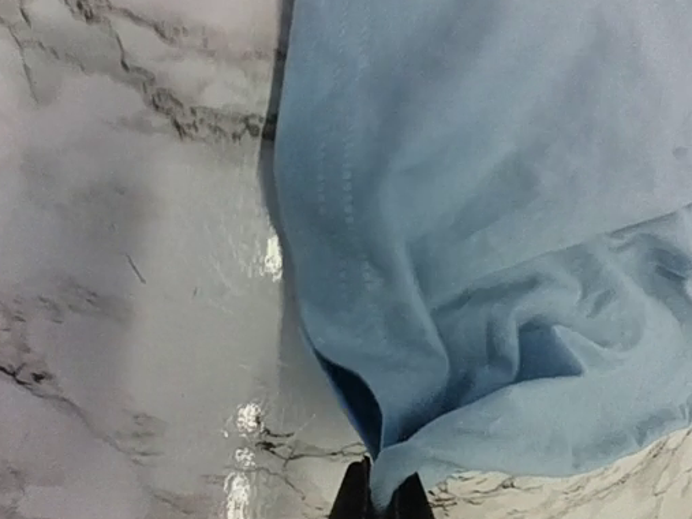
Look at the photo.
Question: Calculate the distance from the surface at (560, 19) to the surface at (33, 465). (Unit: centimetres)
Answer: 23.3 centimetres

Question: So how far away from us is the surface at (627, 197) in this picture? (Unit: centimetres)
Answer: 16.3 centimetres

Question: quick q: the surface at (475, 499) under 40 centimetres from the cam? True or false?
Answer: true

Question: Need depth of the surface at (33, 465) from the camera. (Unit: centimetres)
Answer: 11.0 centimetres

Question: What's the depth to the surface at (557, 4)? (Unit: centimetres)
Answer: 13.9 centimetres

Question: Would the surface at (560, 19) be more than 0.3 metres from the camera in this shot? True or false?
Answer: false

